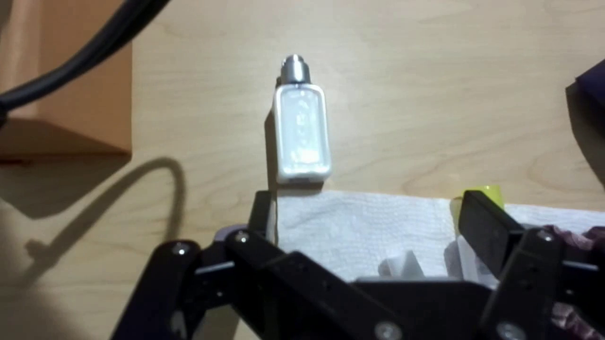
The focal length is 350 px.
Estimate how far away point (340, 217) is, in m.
0.213
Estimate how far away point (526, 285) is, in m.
0.086
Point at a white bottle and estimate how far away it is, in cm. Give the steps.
Position in the image: (299, 99)
Edges: (298, 56), (304, 182)
Span in pixels = sqrt((304 - 298)^2 + (182 - 56)^2) = 126 px
Actual span: about 7.8 cm
Distance = focal length * actual span / span in pixels = 350 * 7.8 / 126 = 21.7 cm
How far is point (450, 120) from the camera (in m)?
0.241
